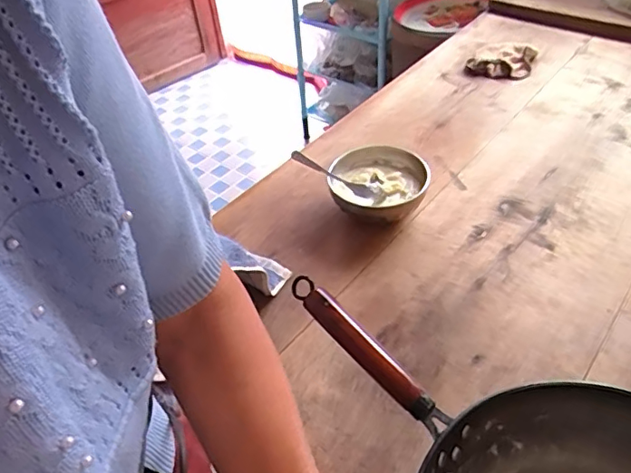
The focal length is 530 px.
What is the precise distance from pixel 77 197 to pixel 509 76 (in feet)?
3.63

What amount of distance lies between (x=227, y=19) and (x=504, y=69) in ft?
6.08

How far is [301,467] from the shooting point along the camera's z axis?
0.976 feet

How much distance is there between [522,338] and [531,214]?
0.24 m

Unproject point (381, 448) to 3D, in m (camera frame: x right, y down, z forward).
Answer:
(0.071, 0.230, 0.577)

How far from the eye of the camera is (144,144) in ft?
0.82

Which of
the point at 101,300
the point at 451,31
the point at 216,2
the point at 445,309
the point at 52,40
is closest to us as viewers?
the point at 52,40

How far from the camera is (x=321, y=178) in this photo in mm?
890

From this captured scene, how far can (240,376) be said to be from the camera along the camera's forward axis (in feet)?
1.01

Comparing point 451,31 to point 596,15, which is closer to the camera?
point 596,15

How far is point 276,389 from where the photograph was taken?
0.31 m

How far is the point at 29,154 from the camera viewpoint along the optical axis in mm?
193

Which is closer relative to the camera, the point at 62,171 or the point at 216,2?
the point at 62,171

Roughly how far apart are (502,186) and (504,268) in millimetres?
180

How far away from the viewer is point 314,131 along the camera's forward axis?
6.975ft

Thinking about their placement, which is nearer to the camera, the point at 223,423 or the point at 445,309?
the point at 223,423

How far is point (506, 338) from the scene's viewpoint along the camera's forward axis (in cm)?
66.7

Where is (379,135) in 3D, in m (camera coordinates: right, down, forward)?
(0.122, -0.193, 1.017)

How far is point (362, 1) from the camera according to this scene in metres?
1.73

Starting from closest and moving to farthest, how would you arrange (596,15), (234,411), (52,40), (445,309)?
(52,40) → (234,411) → (445,309) → (596,15)

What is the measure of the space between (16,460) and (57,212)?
3.62 inches

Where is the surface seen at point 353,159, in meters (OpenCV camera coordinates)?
(0.063, -0.129, 0.887)
